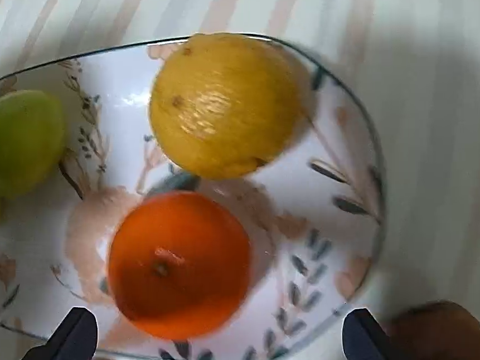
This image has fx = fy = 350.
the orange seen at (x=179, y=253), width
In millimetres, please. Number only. 54
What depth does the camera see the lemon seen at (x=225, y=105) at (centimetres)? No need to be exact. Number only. 11
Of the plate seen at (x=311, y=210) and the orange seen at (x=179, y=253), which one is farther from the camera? plate
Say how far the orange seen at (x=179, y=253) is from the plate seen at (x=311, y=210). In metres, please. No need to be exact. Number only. 0.07
